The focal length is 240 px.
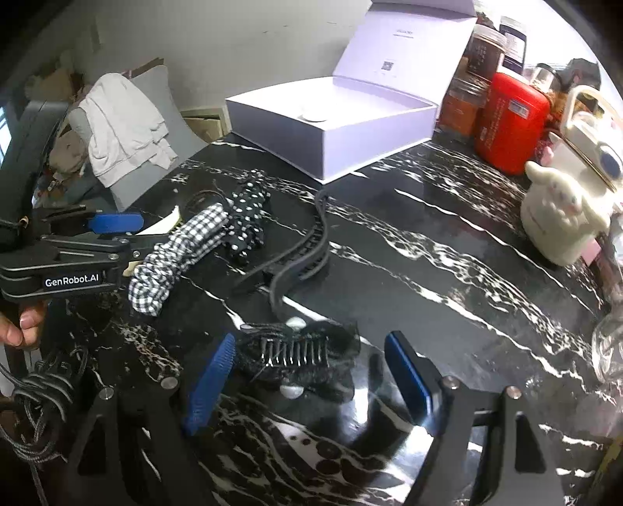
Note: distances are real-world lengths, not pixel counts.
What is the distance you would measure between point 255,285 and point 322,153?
0.13m

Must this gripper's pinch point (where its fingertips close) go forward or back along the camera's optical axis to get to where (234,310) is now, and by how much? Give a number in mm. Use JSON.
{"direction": "forward", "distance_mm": 23}

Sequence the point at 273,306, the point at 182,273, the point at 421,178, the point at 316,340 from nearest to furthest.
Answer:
the point at 316,340 < the point at 273,306 < the point at 182,273 < the point at 421,178

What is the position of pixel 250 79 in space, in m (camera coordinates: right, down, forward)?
(-0.195, -0.631, 0.595)

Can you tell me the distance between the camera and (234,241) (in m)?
0.16

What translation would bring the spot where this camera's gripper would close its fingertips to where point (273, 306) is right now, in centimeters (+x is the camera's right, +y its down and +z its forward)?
(-2.1, -1.5, 0.4)

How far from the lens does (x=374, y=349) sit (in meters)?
0.13

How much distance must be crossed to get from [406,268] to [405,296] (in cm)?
2.3

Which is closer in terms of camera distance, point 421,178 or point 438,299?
point 438,299

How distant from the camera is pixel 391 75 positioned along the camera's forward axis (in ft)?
0.92

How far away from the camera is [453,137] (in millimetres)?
313

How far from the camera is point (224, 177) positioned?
0.805 feet

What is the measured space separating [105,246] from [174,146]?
87.6 cm

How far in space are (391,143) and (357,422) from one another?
0.928ft

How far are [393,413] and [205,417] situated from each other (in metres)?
0.10

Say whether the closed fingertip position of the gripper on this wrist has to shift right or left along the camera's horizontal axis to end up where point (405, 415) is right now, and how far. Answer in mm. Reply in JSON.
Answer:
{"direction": "right", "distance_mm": 53}

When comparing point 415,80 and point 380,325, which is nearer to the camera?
point 380,325

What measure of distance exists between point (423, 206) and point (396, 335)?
0.508 ft

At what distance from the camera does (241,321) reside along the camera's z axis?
14.8cm

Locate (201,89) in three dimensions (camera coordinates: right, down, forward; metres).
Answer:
(-0.445, -0.739, 0.702)

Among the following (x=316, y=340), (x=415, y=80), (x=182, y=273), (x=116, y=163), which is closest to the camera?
(x=316, y=340)

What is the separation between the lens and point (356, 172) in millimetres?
239

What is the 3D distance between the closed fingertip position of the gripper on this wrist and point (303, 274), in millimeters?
45

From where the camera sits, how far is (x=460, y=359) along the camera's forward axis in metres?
0.12

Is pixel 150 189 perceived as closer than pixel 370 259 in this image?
No

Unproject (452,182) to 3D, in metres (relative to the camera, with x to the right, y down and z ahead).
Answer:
(0.168, -0.102, 0.232)

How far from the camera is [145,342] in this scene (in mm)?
138
